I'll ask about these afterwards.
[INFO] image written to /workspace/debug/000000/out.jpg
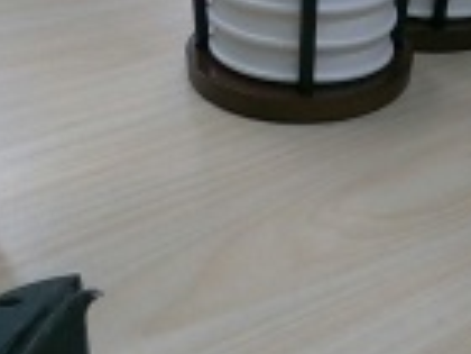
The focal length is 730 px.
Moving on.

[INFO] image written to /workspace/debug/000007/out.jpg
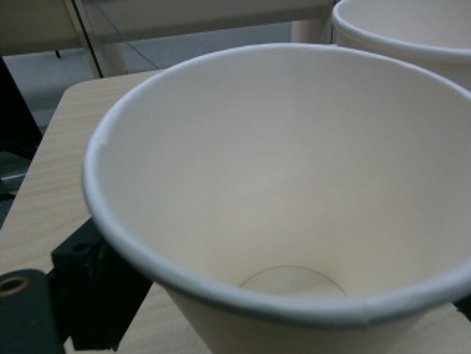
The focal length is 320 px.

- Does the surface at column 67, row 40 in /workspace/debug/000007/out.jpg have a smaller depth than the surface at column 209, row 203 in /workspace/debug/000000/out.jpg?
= no
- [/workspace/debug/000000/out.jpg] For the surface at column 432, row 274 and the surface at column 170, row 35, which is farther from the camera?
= surface at column 170, row 35
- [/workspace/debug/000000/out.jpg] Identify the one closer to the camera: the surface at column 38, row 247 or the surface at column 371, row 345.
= surface at column 371, row 345
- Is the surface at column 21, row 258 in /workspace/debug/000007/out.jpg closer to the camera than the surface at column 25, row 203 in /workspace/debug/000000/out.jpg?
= yes
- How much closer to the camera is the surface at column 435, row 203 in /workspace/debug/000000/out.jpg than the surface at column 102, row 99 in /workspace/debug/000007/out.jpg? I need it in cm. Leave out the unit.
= 5.3
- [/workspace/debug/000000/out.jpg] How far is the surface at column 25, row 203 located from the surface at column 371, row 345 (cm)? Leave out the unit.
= 13.7
